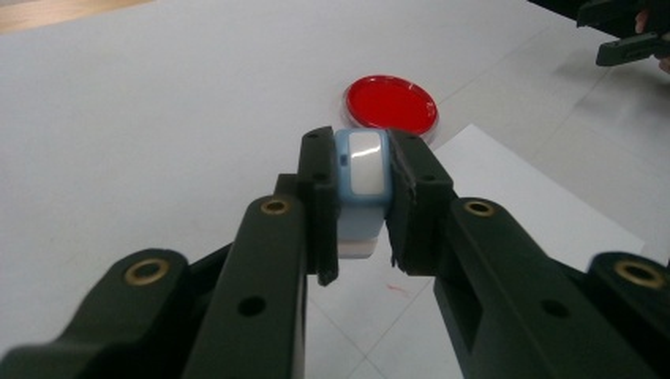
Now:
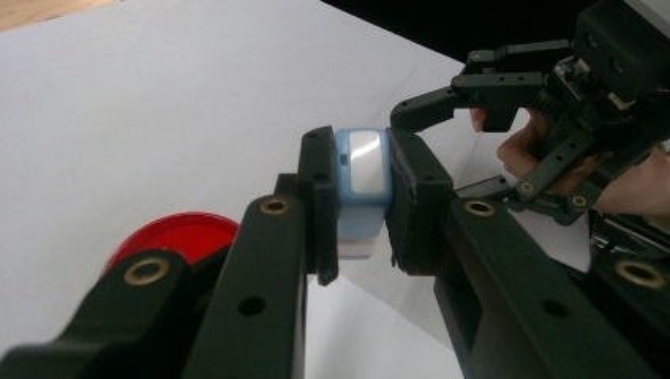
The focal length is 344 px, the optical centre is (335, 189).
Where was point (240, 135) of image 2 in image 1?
[411, 49]
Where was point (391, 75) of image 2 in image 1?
[524, 29]
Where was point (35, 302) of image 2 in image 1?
[306, 105]
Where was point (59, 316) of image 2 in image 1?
[319, 114]
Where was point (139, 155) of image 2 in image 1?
[348, 50]
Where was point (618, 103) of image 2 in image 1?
out of view
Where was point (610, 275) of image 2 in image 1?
on the gripper
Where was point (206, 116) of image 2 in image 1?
[386, 36]
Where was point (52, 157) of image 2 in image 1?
[300, 43]
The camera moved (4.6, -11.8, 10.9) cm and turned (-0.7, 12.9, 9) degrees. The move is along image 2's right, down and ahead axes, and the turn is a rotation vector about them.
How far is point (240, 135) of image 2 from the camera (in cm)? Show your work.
Match in image 1: (411, 49)
Lens distortion: small
Corrected for the turn = (411, 49) rotated by (0.7, -12.9, -9) degrees = (310, 42)
Shift in y = 42 - 135 = -93 px
Pixels from centre = 42 - 189 = -147 px
Depth = (focal length · move down - pixels from centre · move ahead) / shift = (344 · (-11.8) - (-147) · 10.9) / (-93) = (-4059.2 - (-1602.3)) / (-93) = -2456.9 / (-93) = 26.4 cm
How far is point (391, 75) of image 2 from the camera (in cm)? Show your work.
Match in image 1: (524, 29)
Lens distortion: small
Corrected for the turn = (524, 29) rotated by (0.7, -12.9, -9) degrees = (409, 17)
Shift in y = 17 - 75 = -58 px
Pixels from centre = 17 - 189 = -172 px
Depth = (focal length · move down - pixels from centre · move ahead) / shift = (344 · (-11.8) - (-172) · 10.9) / (-58) = (-4059.2 - (-1874.8)) / (-58) = -2184.4 / (-58) = 37.7 cm
